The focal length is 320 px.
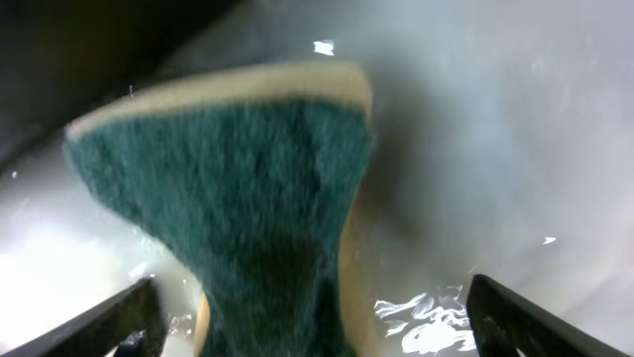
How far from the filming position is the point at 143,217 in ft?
0.240

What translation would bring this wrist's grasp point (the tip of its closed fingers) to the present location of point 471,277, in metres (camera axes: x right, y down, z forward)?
(0.049, -0.003, 0.005)

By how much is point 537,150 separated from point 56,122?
118 millimetres

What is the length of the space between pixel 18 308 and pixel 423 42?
0.137 meters

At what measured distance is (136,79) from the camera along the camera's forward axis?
70mm

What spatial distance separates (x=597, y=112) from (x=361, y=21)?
6.7 centimetres

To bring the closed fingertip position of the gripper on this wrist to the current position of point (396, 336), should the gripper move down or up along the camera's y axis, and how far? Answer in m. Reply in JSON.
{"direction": "down", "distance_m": 0.019}

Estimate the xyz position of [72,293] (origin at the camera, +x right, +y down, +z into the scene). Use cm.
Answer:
(-7.3, 3.4, 9.5)

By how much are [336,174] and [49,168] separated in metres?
0.073

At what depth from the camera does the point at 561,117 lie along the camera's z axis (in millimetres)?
84

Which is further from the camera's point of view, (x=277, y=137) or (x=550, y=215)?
(x=550, y=215)

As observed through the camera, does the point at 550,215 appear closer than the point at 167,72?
No

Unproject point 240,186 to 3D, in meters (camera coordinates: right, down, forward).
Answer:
(-0.017, 0.002, 0.069)

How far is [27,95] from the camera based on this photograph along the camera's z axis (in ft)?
0.198

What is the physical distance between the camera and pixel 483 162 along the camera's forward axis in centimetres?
8.7

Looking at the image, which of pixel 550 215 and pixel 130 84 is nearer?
pixel 130 84

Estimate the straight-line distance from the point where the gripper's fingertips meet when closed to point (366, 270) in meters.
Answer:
0.017

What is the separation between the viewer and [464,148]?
3.36 inches

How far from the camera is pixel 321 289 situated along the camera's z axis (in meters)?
0.079

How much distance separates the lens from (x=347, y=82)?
7.6 cm

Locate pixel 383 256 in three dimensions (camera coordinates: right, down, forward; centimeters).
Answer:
(2.0, 2.3, 9.6)

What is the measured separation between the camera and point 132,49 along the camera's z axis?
64 mm

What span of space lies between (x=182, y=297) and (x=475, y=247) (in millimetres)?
89

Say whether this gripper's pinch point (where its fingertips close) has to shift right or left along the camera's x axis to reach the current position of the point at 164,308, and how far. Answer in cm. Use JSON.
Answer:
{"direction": "left", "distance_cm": 4.5}
